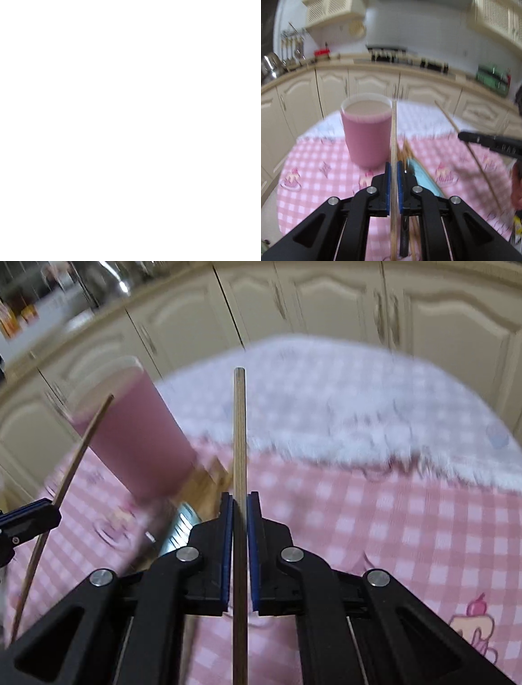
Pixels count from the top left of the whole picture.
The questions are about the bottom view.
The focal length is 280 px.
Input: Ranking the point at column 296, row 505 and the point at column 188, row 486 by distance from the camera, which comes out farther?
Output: point at column 188, row 486
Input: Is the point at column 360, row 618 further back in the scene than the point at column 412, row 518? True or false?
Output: False.
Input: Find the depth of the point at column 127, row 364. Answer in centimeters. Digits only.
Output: 21.5
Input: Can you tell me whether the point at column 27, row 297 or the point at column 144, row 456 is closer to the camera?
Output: point at column 144, row 456
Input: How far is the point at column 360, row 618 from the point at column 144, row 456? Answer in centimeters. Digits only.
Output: 20.2
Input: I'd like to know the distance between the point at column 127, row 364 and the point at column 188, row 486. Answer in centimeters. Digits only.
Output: 12.6
